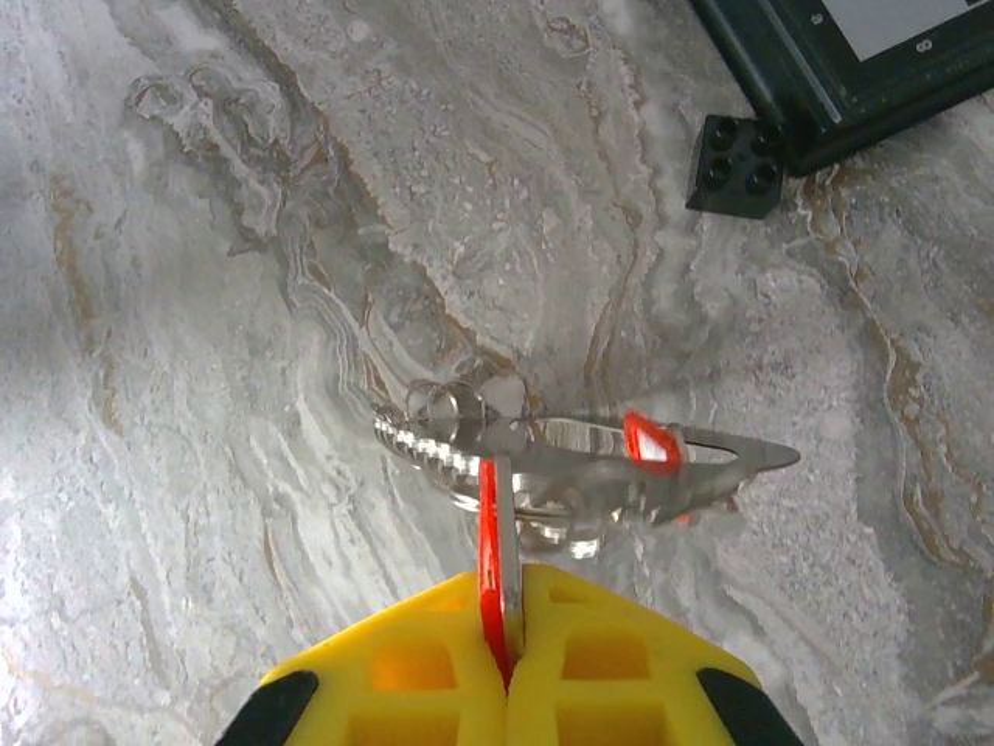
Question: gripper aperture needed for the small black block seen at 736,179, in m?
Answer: Around 0.032 metres

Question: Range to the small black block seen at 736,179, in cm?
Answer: Around 23.0 centimetres

